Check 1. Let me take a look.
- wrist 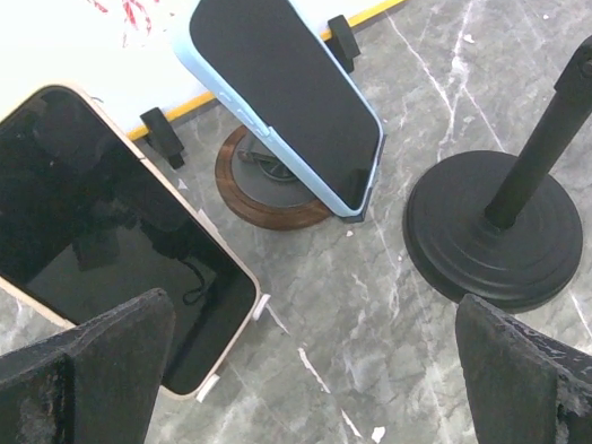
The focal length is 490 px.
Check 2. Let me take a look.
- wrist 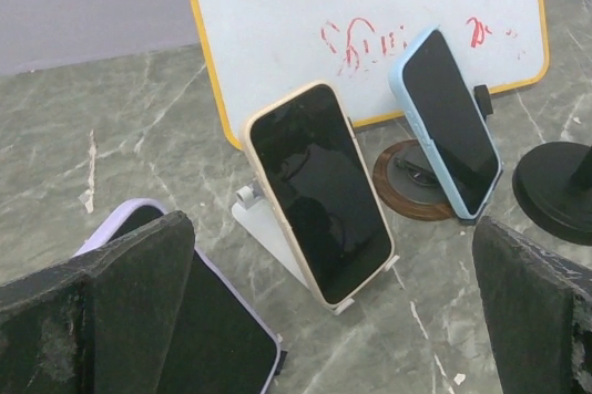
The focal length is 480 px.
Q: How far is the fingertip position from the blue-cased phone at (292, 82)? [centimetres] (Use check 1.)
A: 14.8 centimeters
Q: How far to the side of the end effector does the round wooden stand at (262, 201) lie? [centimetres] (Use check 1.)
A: left by 4.0 centimeters
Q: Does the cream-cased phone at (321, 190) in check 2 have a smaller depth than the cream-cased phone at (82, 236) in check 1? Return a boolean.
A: false
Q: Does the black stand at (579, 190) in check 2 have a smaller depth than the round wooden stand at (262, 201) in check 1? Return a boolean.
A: false
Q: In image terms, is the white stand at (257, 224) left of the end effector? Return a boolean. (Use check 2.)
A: true
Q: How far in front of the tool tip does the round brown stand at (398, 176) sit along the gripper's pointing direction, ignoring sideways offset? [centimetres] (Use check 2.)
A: 18.6 centimeters
